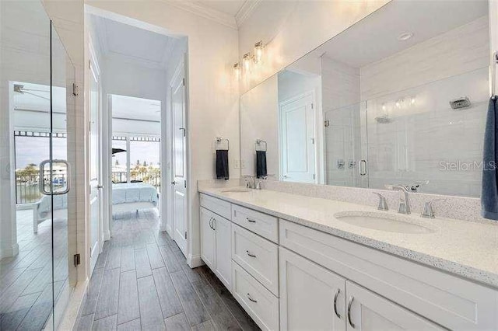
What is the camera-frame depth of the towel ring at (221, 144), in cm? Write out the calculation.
Opposite edges: (214, 143), (229, 143)
Real span parallel to the image plane ~ 17.4 cm
Apparent span = 229 - 214 = 15 px
Focal length ~ 220 px
Depth = focal length * real span / apparent span = 220 * 17.4 / 15 = 255.2 cm
